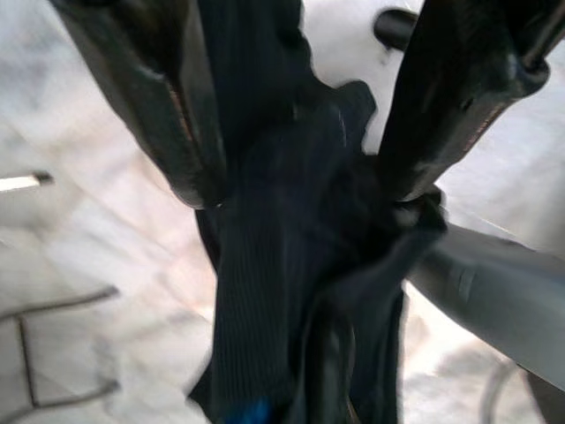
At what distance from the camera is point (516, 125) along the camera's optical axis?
0.736 meters

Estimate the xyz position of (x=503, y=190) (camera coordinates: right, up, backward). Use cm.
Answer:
(50.7, 6.1, -78.9)

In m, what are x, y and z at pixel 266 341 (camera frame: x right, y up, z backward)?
(-0.004, -0.030, -0.085)

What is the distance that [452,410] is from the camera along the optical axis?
98.8 centimetres

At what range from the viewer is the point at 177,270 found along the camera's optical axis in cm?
95.6

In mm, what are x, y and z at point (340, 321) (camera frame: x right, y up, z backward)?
(21, -37, -124)

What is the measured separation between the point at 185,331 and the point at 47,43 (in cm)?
80.2

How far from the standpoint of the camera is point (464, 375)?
37.35 inches

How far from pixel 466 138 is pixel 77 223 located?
102.6 centimetres

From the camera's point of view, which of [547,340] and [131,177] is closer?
[547,340]

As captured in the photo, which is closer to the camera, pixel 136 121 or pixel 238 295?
pixel 136 121

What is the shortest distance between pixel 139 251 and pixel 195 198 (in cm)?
92.7

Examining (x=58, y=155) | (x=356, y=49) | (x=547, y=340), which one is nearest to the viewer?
(x=547, y=340)

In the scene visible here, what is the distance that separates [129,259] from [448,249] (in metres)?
0.858

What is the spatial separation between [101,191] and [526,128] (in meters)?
0.996

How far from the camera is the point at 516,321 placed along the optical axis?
0.242m

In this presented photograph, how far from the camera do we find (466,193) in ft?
2.619

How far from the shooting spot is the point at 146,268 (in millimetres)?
958

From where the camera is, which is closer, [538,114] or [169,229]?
[538,114]

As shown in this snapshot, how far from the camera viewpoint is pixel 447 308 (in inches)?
11.80

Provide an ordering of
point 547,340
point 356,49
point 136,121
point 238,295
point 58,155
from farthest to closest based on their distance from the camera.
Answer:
point 58,155, point 356,49, point 547,340, point 238,295, point 136,121

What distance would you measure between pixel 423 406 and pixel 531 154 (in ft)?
2.419

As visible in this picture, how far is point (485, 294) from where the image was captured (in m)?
0.261
